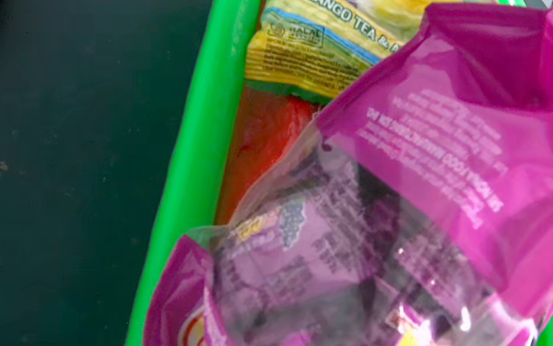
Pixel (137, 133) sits 8.5 in from the camera.
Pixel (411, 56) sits 4.2 in from the camera.
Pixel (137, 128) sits 8.5 in from the camera.
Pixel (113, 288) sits 7.7 in from the camera.
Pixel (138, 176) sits 8.4 in from the camera.
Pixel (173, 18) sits 9.4 in from the camera.
